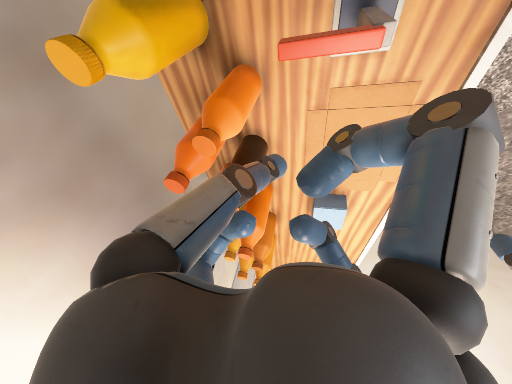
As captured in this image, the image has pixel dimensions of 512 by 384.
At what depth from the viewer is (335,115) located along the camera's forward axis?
1.400 feet

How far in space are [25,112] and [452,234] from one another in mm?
713

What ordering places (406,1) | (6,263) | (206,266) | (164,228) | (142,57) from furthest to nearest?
1. (6,263)
2. (406,1)
3. (142,57)
4. (206,266)
5. (164,228)

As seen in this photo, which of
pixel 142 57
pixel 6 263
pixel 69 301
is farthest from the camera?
pixel 69 301

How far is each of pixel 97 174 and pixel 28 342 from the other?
441 mm

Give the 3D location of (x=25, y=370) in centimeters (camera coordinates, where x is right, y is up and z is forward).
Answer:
(-55.6, -43.1, 45.2)

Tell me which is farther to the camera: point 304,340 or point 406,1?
point 406,1

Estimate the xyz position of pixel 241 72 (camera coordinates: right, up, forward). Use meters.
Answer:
(-0.028, 0.230, 0.360)

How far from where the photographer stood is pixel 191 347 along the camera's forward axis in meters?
0.040

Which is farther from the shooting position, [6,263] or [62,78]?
[62,78]

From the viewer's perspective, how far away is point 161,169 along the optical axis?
0.827 m

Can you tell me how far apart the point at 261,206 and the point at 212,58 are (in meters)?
0.393

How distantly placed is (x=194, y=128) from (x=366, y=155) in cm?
36.0

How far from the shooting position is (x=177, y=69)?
17.00 inches

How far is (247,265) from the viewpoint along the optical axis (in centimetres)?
74.7

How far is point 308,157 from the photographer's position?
1.744 ft

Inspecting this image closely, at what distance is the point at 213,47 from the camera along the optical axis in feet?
1.256

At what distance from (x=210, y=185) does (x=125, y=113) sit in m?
0.763

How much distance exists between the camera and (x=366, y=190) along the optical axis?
1.891 ft

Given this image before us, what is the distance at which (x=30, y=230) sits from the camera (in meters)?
0.445

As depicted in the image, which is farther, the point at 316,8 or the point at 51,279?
the point at 51,279

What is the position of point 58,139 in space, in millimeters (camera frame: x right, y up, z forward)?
(-511, 136, 484)

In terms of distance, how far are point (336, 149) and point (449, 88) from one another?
436 millimetres
